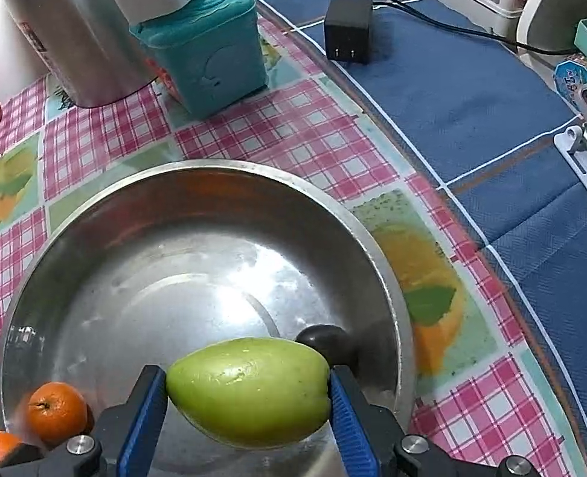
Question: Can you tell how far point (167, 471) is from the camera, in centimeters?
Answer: The depth is 15.9 cm.

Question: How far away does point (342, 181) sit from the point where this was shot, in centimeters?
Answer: I'd say 23.4 cm.

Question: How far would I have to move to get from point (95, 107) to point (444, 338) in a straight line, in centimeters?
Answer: About 35.0 cm, straight-line.

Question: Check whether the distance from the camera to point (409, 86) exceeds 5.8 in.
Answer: Yes

